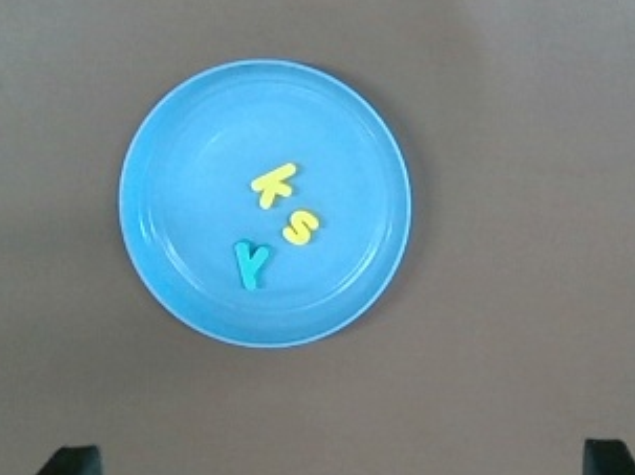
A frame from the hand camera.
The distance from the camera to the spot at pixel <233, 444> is 62.2 cm.
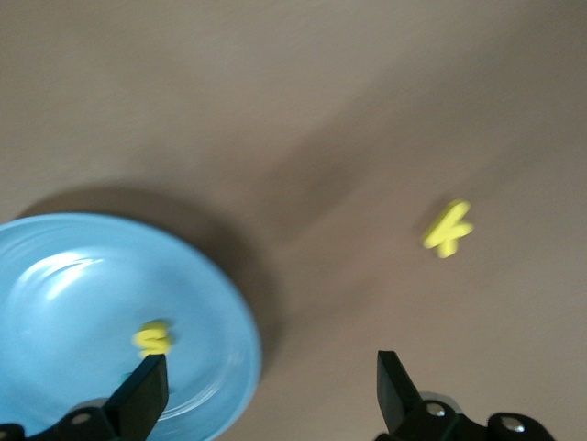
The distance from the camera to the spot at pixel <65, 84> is 18.8 cm.
